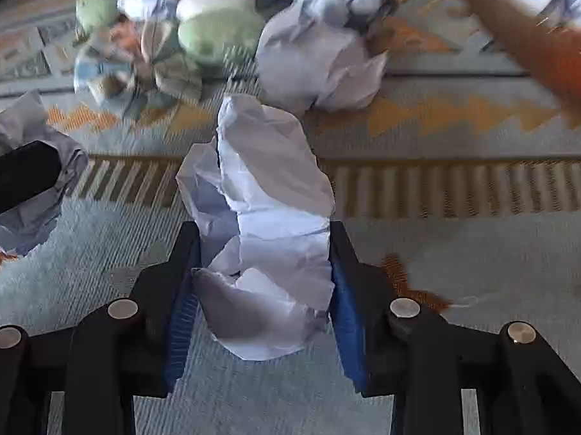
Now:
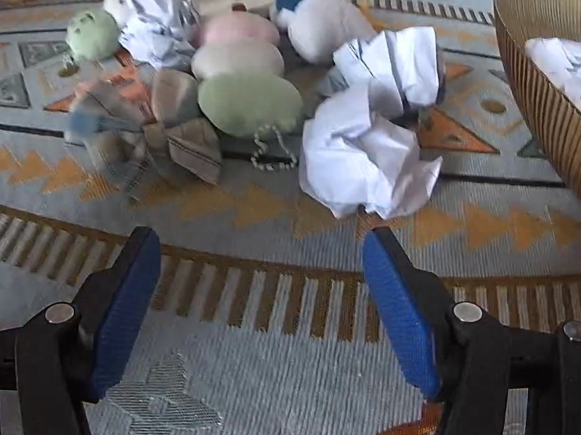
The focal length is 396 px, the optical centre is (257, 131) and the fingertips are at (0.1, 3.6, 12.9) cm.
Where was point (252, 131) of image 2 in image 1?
[222, 54]
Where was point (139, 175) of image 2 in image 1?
[132, 103]
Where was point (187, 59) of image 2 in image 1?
[173, 10]
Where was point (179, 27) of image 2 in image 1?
out of view
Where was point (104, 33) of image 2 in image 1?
[104, 3]
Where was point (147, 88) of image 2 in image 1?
[139, 37]
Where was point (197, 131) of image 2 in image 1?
[179, 64]
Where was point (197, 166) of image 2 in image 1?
[179, 91]
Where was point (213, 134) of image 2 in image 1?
[194, 65]
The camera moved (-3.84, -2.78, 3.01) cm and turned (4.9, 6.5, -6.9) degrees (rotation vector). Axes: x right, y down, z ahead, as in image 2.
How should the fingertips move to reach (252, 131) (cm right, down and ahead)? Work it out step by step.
Match in image 1: (222, 54)
Lens distortion: small
Without the rotation = (222, 54) rotated by (-4.9, -6.5, 6.9) degrees = (185, 81)
Disparity in x = 185 - 252 = -67 px
Pixels from centre = 185 - 257 = -72 px
Depth = (focal length · move right - pixels from centre · move ahead) / disparity = (396 · (-3.84) - (-72) · 3.01) / (-67) = (-1520.64 - (-216.72)) / (-67) = -1303.92 / (-67) = 19.5 cm
Right of the camera = (x - centre x) · depth / focal length = (252 - 257) · 19.5 / 396 = -0.2 cm
Down from the camera = (y - centre y) · depth / focal length = (131 - 131) · 19.5 / 396 = 0.0 cm
Offset = (right, down, depth) - fingertips = (-0.2, 0.0, 19.5) - (0.1, 3.6, 12.9) = (-0.3, -3.6, 6.6) cm
Would closing now pinch that exact spot? no
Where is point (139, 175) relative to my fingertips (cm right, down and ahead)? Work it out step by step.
Match in image 1: (132, 103)
Lens distortion: small
Without the rotation = (132, 103) rotated by (-4.9, -6.5, 6.9) degrees = (84, 118)
Disparity in y = 118 - 175 = -57 px
Pixels from centre = 118 - 131 = -13 px
Depth = (focal length · move down - pixels from centre · move ahead) / disparity = (396 · (-2.78) - (-13) · 3.01) / (-57) = (-1100.88 - (-39.13)) / (-57) = -1061.75 / (-57) = 18.6 cm
Right of the camera ≈ -5.7 cm
Down from the camera ≈ 2.1 cm
Offset = (right, down, depth) - fingertips = (-5.7, 2.1, 18.6) - (0.1, 3.6, 12.9) = (-5.8, -1.5, 5.7) cm
Would closing now pinch that exact spot? no
